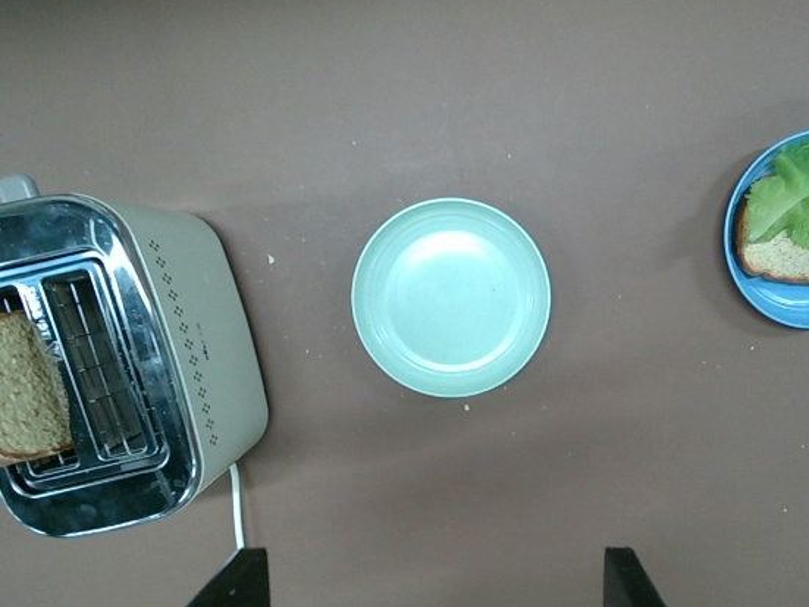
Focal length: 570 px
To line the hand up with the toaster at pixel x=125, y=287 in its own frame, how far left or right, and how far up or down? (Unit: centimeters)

Left 24.0 centimeters, then up 8.2 centimeters

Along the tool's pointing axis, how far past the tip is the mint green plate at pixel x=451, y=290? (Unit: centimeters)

About 42.7 centimeters

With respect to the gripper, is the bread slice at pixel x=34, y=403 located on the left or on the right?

Left

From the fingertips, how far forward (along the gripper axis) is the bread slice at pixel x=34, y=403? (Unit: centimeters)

About 24.5 centimeters

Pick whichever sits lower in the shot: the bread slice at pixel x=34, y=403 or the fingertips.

The fingertips

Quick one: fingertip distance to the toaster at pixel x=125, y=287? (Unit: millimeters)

About 354 millimeters

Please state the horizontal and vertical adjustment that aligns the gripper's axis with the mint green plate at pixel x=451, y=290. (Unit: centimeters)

Left 1.4 centimeters, then up 8.0 centimeters

